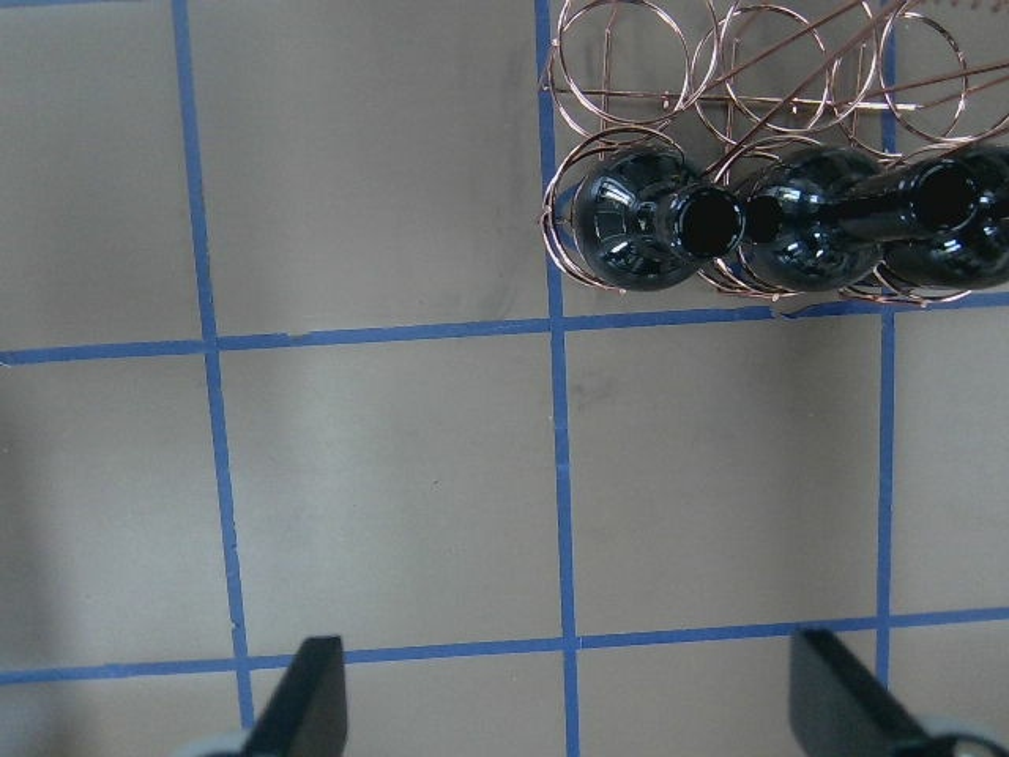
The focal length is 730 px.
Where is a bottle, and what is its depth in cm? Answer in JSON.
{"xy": [650, 224], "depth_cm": 30.6}
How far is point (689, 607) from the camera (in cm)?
54.9
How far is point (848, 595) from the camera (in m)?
0.550
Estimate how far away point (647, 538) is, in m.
0.541
